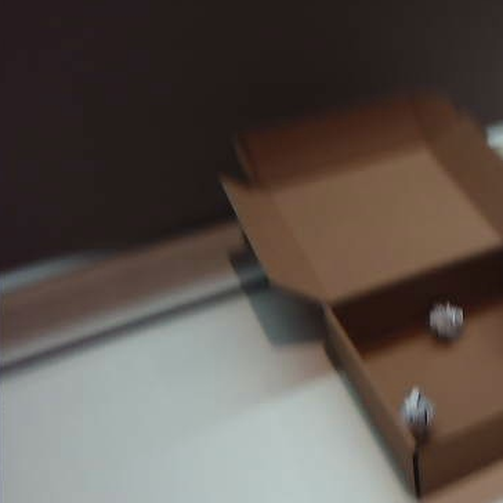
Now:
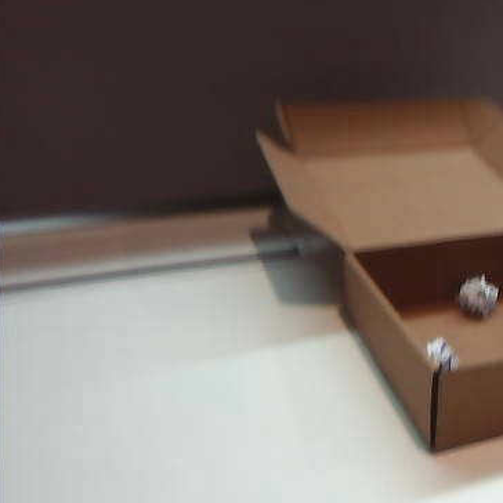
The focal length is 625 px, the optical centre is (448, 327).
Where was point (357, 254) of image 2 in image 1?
[334, 308]
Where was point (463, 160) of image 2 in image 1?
[419, 166]
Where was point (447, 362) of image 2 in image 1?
[423, 417]
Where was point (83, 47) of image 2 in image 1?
[36, 117]
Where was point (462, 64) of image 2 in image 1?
[407, 53]
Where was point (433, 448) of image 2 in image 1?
[419, 497]
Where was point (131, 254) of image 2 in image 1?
[126, 302]
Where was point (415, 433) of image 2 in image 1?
[403, 479]
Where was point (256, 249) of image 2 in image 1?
[239, 279]
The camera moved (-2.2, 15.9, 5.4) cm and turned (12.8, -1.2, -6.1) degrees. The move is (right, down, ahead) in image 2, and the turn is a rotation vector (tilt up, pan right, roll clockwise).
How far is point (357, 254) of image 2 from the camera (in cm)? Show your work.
In image 1: (334, 308)
Lens distortion: small
Without the rotation = (334, 308) rotated by (-12.8, 1.2, 6.1) degrees = (341, 437)
Shift in y = 437 - 254 = 183 px
Pixels from centre = 437 - 327 = 110 px
Depth = (focal length * move down - pixels from centre * move ahead) / shift = (625 * 15.9 - 110 * 5.4) / 183 = (9937.5 - 594) / 183 = 9343.5 / 183 = 51.1 cm
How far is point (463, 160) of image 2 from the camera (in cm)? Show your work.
In image 1: (419, 166)
Lens distortion: small
Without the rotation = (419, 166) rotated by (-12.8, 1.2, 6.1) degrees = (442, 307)
Shift in y = 307 - 160 = 147 px
Pixels from centre = 307 - 327 = -20 px
Depth = (focal length * move down - pixels from centre * move ahead) / shift = (625 * 15.9 - (-20) * 5.4) / 147 = (9937.5 - (-108)) / 147 = 10045.5 / 147 = 68.3 cm
